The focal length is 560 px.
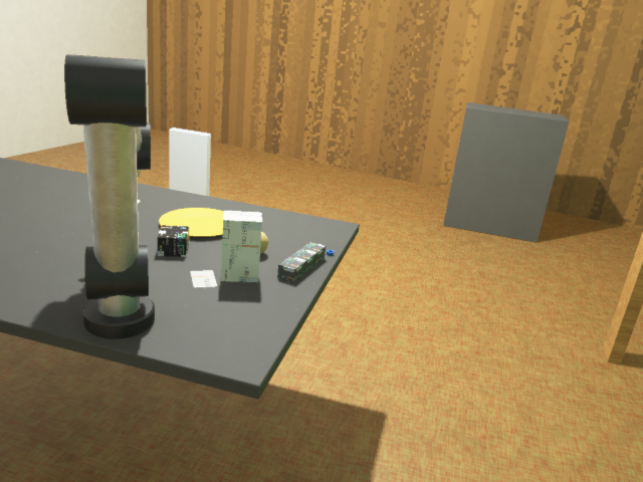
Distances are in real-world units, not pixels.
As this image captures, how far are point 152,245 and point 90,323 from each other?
450 mm

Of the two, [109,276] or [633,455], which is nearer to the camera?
[109,276]

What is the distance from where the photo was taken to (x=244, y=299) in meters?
1.268

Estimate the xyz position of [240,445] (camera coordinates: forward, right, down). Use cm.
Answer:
(168.7, -24.6, 62.1)

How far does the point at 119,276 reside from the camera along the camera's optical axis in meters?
1.042

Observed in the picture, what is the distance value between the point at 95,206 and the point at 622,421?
1920 mm

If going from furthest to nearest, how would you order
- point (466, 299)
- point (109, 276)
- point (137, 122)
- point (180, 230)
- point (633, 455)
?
1. point (466, 299)
2. point (633, 455)
3. point (180, 230)
4. point (109, 276)
5. point (137, 122)

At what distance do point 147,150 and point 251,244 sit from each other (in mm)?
316

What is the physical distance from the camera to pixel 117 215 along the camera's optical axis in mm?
962

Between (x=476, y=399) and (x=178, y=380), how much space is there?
3.513 feet

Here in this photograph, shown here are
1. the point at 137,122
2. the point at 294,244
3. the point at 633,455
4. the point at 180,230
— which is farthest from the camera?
the point at 633,455

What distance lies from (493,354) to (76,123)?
6.336ft

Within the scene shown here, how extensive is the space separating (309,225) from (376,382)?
0.686 meters

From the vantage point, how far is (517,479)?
5.485 feet

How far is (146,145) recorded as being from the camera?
3.874 ft

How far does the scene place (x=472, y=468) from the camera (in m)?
1.695

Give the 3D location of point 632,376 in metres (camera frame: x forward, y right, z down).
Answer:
(2.261, 1.266, 0.550)

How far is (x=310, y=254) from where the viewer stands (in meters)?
1.448

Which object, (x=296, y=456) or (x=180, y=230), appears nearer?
(x=180, y=230)

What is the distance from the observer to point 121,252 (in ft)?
3.328

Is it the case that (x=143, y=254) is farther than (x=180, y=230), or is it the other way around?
(x=180, y=230)

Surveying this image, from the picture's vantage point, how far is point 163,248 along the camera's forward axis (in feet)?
4.684

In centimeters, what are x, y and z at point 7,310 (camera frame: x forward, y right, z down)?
(112.7, -63.7, 14.2)
